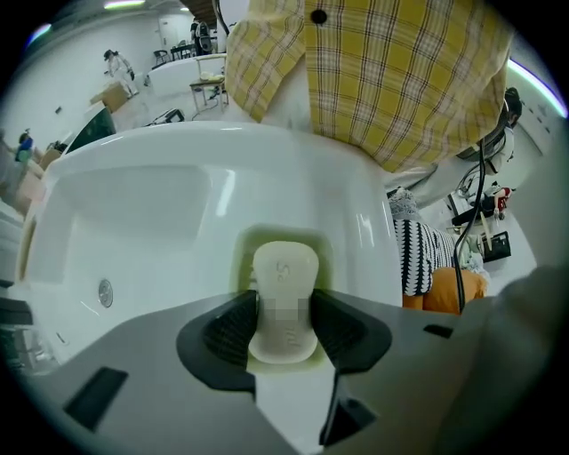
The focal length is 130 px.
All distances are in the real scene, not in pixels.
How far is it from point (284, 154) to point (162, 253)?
25.8cm

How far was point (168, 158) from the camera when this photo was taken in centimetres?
13.8

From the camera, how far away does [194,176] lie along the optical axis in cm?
15.6

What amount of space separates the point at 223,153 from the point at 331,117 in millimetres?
133

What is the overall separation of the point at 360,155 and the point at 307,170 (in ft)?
0.24

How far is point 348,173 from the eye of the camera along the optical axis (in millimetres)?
145

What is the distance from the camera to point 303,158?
145 millimetres

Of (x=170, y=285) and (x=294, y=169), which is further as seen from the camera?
(x=170, y=285)

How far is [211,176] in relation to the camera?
0.505 ft

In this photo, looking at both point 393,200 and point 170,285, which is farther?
point 393,200

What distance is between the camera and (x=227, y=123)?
12.9cm

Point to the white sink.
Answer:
(132, 209)

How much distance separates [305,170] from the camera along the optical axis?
147 mm

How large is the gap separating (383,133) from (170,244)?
34.6cm

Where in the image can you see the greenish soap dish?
[241,260]

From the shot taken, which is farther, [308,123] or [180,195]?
[180,195]

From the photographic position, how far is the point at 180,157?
14.0 centimetres

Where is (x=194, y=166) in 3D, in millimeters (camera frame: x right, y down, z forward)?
(-119, -80, 149)

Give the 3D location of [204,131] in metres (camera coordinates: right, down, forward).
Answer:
(-0.095, -0.114, 0.127)
